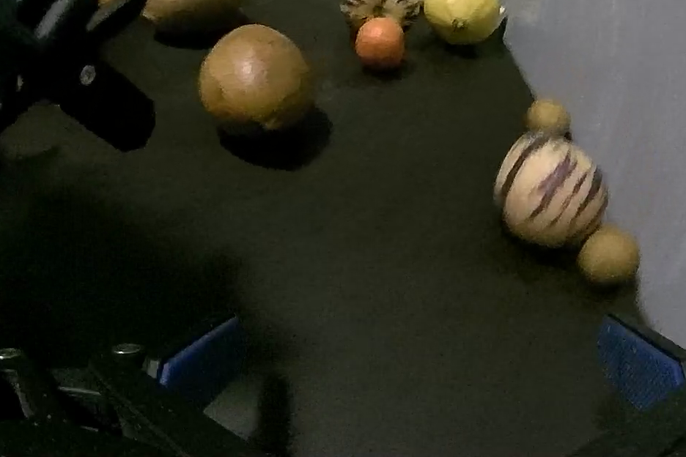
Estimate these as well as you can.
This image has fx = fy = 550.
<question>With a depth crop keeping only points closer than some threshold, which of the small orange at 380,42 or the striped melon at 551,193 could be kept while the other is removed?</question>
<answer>The striped melon</answer>
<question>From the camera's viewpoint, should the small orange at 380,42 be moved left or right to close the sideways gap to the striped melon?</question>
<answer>Right</answer>
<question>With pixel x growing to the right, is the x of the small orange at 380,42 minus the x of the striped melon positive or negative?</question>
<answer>Negative</answer>
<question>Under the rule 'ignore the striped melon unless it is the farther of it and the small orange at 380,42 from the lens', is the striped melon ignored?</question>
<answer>Yes</answer>
